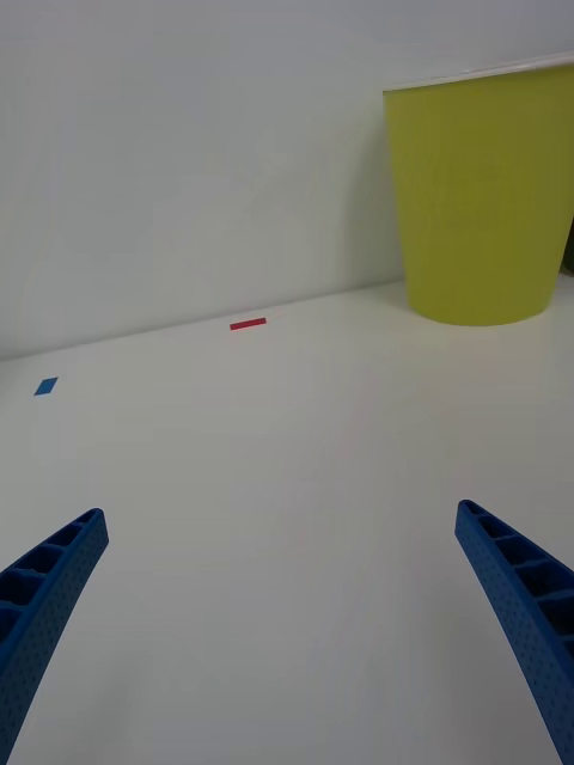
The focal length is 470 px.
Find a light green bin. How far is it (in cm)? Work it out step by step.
Pixel: (486, 202)
Edge pixels: (477, 77), (506, 323)
Span in pixels = √((506 − 477)² + (323 − 77)²) = 248 px
Actual span ≈ 22.7 cm
Distance from the camera = focal length × actual span / span in pixels = 470 × 22.7 / 248 = 43.0 cm
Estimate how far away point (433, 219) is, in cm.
45.4
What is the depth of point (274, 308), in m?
0.616
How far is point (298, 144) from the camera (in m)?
0.529
